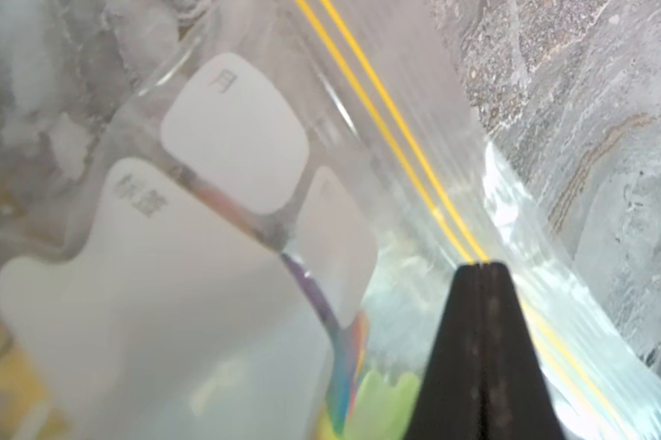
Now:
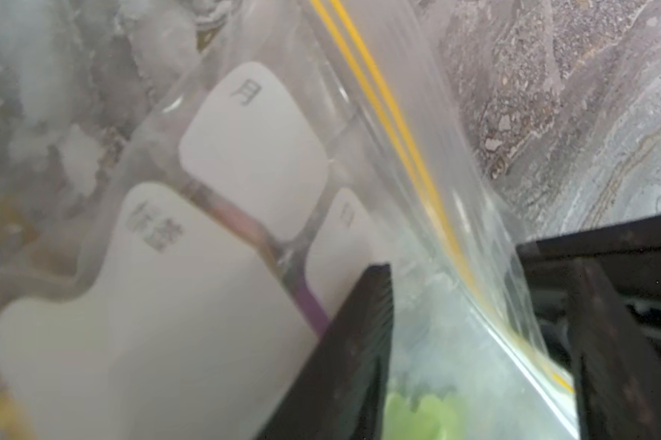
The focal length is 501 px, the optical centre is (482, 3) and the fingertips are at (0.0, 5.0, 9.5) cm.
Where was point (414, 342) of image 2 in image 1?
[391, 322]
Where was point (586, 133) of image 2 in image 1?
[553, 124]
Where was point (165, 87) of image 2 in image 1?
[146, 75]
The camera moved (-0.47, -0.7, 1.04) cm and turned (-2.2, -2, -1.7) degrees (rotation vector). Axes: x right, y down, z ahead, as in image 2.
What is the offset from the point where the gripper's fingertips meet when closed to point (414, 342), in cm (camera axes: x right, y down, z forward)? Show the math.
Same point in image 1: (391, 322)
Lens distortion: small
Corrected for the turn = (391, 322) rotated by (2.2, 2, 1.7) degrees = (402, 291)
Disparity in y = 291 - 342 = -51 px
Pixels from centre = 291 - 3 = 288 px
Depth = (focal length · move down - pixels from centre · move ahead) / disparity = (501 · (-0.7) - 288 · 1.04) / (-51) = (-350.7 - 299.52) / (-51) = -650.22 / (-51) = 12.7 cm
Right of the camera ≈ -1.7 cm
Down from the camera ≈ 8.0 cm
From the fingertips = (right, down, depth) - fingertips = (-1.7, 8.0, 12.7) - (0.0, 5.0, 9.5) = (-1.7, 3.0, 3.2) cm
Is that point where the fingertips would close? no
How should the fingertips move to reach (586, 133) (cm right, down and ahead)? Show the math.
Same point in image 1: (553, 124)
Lens distortion: small
Corrected for the turn = (553, 124) rotated by (2.2, 2, 1.7) degrees = (567, 107)
Disparity in y = 107 - 133 = -26 px
Pixels from centre = 107 - 3 = 104 px
Depth = (focal length · move down - pixels from centre · move ahead) / disparity = (501 · (-0.7) - 104 · 1.04) / (-26) = (-350.7 - 108.16) / (-26) = -458.86 / (-26) = 17.6 cm
Right of the camera ≈ 3.7 cm
Down from the camera ≈ 4.3 cm
From the fingertips = (right, down, depth) - fingertips = (3.7, 4.3, 17.6) - (0.0, 5.0, 9.5) = (3.7, -0.7, 8.1) cm
Is that point where the fingertips would close? no
